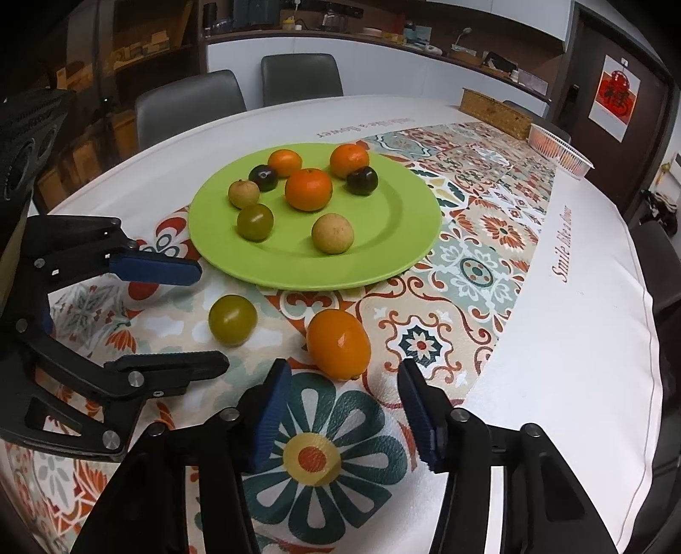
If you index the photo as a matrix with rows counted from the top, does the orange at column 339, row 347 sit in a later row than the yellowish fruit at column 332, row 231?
yes
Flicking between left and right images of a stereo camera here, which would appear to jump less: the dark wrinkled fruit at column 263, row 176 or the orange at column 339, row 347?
the dark wrinkled fruit
